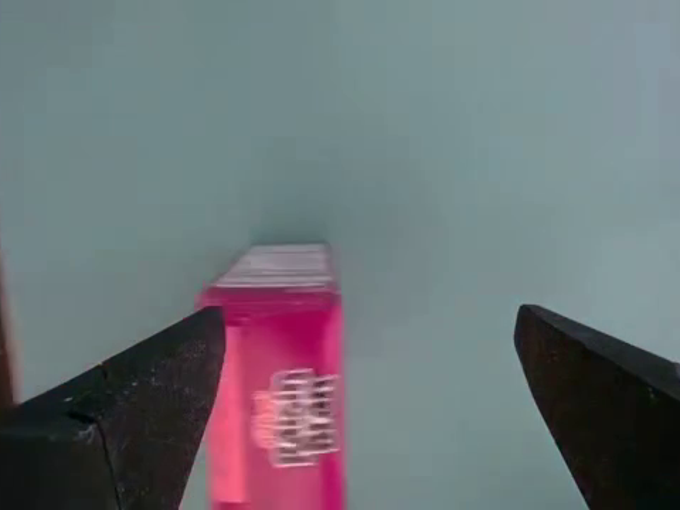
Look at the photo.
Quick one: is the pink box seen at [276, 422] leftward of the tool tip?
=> Yes
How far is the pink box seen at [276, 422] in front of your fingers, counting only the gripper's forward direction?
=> 0.7 centimeters
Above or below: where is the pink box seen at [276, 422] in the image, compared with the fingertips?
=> Below
